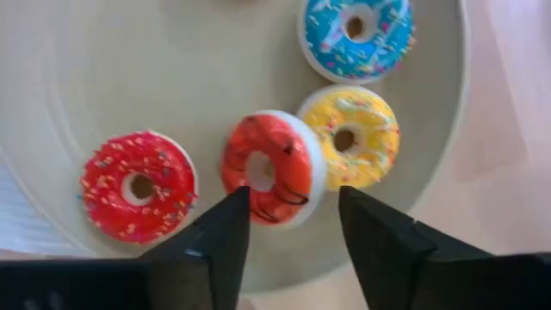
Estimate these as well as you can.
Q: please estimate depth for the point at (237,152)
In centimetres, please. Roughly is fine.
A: 11 centimetres
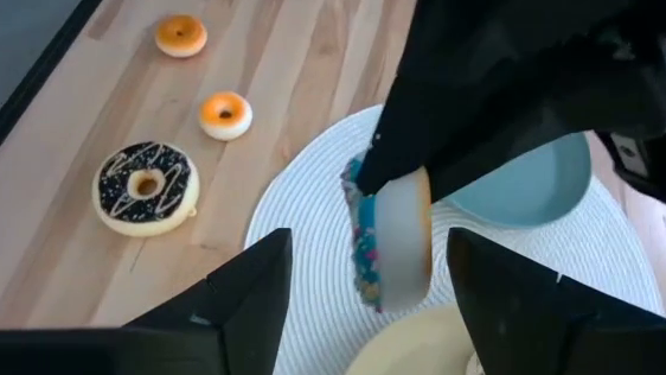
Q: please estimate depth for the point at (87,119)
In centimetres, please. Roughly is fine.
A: 36 centimetres
